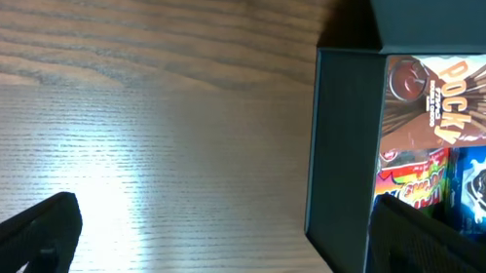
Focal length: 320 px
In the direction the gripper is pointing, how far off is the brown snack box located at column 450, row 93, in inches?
5.8 inches.
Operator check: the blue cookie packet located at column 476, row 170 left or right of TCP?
Right.
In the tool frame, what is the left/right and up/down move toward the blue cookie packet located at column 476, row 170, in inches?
Right 9.0 inches; down 4.3 inches.
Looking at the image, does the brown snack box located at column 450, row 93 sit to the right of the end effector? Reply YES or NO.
YES.
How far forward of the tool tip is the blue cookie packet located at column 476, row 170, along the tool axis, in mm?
154 millimetres.
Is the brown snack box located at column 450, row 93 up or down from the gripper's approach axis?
Down.
